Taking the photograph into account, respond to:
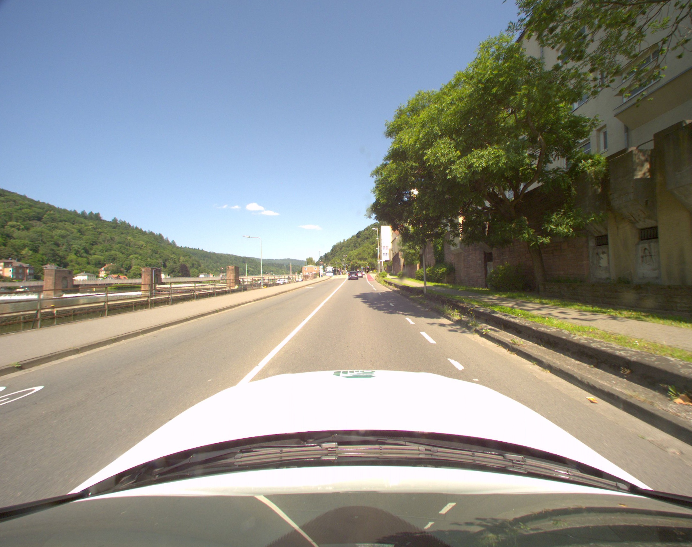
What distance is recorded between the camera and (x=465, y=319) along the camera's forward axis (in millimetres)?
7247

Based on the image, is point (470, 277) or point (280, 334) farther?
point (470, 277)

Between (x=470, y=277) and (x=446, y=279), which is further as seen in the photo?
(x=446, y=279)

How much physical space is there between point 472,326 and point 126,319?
1122 centimetres

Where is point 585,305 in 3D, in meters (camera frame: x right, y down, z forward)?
(6.57, 0.93, 7.23)

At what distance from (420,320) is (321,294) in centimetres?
1123

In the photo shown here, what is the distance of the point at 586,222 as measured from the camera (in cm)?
931

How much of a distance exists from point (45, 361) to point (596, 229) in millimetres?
15574

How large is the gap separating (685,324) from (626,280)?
2.93 metres

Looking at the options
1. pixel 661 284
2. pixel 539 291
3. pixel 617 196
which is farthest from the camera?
pixel 539 291

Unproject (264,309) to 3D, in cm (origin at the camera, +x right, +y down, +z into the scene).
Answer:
(-386, 167, 1163)

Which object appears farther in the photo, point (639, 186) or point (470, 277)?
point (470, 277)

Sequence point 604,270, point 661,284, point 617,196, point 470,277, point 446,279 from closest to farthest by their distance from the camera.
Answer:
1. point 661,284
2. point 617,196
3. point 604,270
4. point 470,277
5. point 446,279

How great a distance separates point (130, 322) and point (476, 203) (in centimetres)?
1246

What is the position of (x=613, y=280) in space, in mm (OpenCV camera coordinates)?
(8496, 256, 8361)

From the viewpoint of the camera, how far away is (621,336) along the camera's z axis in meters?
4.33

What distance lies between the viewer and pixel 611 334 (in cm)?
456

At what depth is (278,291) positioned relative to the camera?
71.7 ft

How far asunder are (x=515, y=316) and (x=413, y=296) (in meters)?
7.70

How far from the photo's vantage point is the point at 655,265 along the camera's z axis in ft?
24.6

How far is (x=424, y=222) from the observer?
43.3 feet

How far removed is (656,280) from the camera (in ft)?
24.2

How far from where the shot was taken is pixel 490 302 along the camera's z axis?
900 cm
